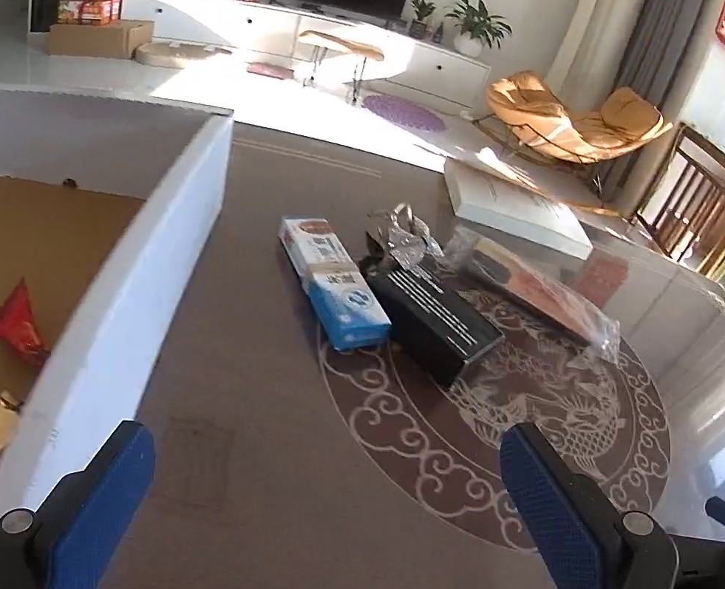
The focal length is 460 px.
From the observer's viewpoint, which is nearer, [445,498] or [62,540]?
[62,540]

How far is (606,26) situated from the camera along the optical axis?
83.13 inches

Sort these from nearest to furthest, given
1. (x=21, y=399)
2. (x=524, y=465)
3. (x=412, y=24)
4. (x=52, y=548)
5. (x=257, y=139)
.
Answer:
(x=52, y=548)
(x=524, y=465)
(x=21, y=399)
(x=257, y=139)
(x=412, y=24)

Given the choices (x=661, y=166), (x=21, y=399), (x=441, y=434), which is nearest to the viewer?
(x=21, y=399)

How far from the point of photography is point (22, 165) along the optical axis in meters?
0.350

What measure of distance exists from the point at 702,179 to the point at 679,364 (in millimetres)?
2060

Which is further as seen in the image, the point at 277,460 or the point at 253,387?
the point at 253,387

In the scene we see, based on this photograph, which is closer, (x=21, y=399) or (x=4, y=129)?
(x=21, y=399)

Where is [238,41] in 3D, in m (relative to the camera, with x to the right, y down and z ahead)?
(-0.737, -1.580, 2.438)

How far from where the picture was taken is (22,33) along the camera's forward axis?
93.36 inches

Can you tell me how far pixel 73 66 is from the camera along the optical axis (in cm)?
198.8

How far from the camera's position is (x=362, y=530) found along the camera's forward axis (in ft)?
0.768

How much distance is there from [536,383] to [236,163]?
392 mm

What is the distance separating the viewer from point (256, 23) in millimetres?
2369

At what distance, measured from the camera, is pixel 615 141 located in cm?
191.9

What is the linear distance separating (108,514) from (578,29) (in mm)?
3111

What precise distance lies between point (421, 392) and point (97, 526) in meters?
0.271

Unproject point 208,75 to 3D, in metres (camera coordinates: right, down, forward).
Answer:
(-0.832, -1.221, 2.215)

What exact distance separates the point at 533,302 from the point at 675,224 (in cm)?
224.5

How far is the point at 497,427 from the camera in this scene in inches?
12.57

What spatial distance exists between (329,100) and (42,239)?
2255 mm

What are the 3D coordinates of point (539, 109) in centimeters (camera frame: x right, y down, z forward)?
(80.1, -81.9, 180.3)

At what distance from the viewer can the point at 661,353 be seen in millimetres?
472
